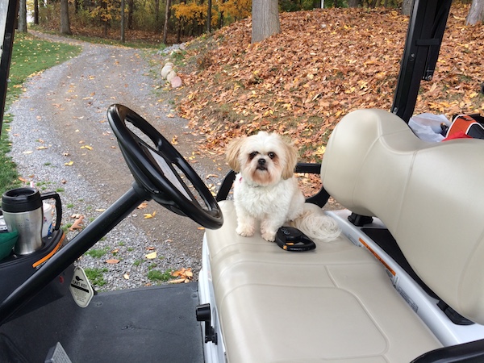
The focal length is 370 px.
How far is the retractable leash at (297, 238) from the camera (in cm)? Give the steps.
Edges: (274, 239), (315, 245)
Actual size ≈ 22.9 cm
Size in the image = sqrt((315 - 274)^2 + (245 - 239)^2) = 41 px
Depth = focal length * actual size / size in the image = 370 * 22.9 / 41 = 206.7 cm
